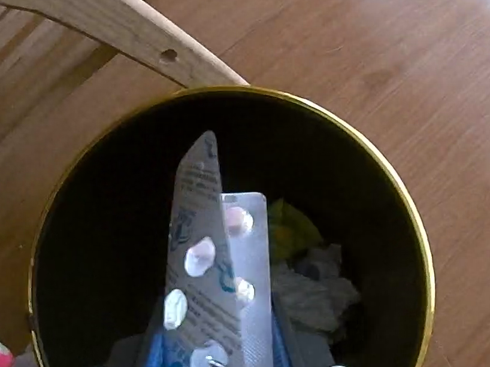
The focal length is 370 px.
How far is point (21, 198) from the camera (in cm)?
53.9
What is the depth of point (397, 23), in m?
0.48
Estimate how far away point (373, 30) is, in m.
0.49
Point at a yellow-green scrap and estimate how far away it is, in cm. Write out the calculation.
Pixel: (292, 226)
Endpoints: (274, 201), (298, 253)
Size in pixels = √((298 − 274)² + (253 − 201)²) = 57 px
Real size ≈ 5.9 cm
Distance = focal length × real size / size in pixels = 370 × 5.9 / 57 = 38.3 cm
